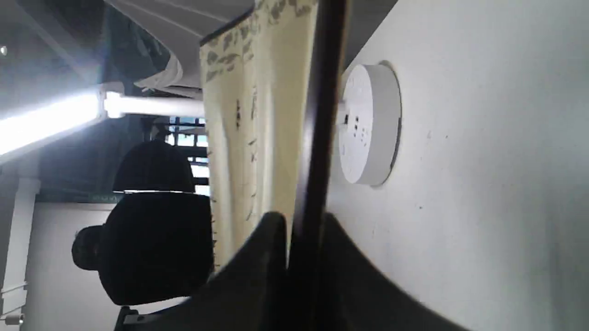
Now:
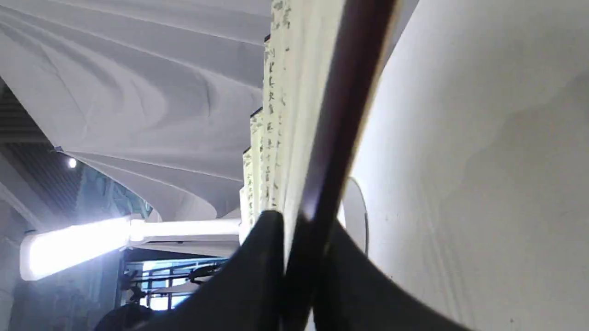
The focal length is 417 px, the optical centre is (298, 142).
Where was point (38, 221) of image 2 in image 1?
[62, 51]
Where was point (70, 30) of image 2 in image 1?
out of view
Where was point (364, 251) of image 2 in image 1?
[394, 163]
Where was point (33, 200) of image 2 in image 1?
[55, 29]
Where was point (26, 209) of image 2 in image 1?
[49, 37]
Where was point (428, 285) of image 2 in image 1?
[483, 250]
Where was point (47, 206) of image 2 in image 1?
[69, 36]
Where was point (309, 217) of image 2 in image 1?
moved
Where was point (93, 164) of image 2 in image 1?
out of view
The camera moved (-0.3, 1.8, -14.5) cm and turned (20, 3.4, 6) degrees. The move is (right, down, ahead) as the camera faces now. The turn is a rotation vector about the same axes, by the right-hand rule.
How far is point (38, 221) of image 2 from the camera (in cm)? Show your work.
Same point in image 1: (62, 51)
Lens distortion: small
With the camera's turn undone = (62, 51) rotated by (-20, -3.4, -6) degrees = (28, 225)
Disparity in x = 28 - 38 = -10 px
Pixels from centre = 28 - 298 = -270 px
Depth = (focal length × move right - pixels from centre × move ahead) / disparity = (417 × (-0.3) - (-270) × (-14.5)) / (-10) = (-125.1 - 3915) / (-10) = -4040.1 / (-10) = 404.0 cm
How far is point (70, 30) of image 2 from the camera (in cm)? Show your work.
Same point in image 1: out of view, so can't triangulate
Depth by eye ≈ 131.1 cm
